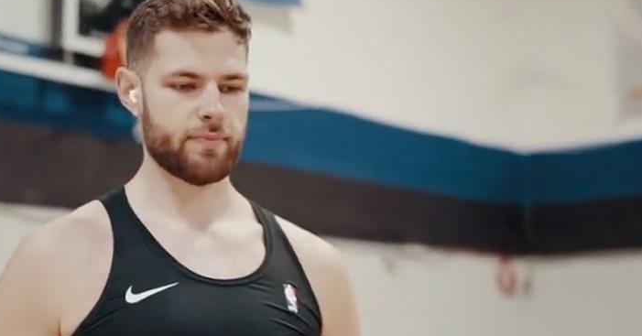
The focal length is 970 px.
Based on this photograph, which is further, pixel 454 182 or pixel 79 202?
pixel 454 182

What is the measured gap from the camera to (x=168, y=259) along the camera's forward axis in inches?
65.4

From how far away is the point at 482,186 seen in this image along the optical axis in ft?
12.1

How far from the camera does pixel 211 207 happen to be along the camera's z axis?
5.97 ft

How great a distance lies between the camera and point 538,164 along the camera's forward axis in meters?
3.79

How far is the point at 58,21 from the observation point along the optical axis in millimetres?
2378

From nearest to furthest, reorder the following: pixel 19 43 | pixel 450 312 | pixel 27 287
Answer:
pixel 27 287, pixel 19 43, pixel 450 312

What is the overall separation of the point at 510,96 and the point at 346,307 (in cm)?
215

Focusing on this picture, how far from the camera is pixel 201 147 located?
5.61 feet

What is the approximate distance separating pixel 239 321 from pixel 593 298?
2.23 m

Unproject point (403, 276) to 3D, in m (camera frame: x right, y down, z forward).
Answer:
(0.28, 0.37, 3.33)

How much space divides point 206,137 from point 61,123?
837 millimetres

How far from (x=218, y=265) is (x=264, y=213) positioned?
21 centimetres

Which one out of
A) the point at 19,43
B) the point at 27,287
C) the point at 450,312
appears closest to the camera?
the point at 27,287

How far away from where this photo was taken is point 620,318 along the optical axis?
346 centimetres

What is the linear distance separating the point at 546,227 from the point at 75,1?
209 cm

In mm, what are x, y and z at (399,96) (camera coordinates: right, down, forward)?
(274, -249, 3425)

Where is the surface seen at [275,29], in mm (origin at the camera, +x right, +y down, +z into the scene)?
(-142, -425, 2996)

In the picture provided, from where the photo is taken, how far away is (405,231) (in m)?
3.36

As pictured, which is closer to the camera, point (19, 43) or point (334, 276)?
point (334, 276)

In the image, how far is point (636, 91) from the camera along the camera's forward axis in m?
3.51

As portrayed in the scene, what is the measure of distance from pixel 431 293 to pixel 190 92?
1904mm

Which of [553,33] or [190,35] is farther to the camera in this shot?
[553,33]
